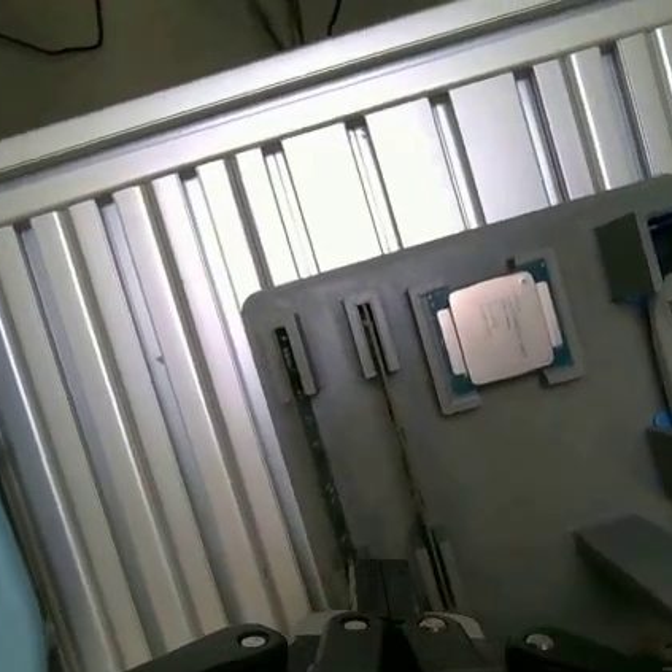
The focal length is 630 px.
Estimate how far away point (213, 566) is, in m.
0.293
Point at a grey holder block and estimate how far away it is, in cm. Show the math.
Location: (634, 277)
Opposite edges: (619, 218), (639, 298)
Span in the image = √((639 - 619)² + (298 - 218)²) = 82 px
True span ≈ 3.3 cm
Depth = focal length × true span / span in the image = 630 × 3.3 / 82 = 25.4 cm
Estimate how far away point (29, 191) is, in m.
0.281
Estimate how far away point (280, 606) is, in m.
0.293
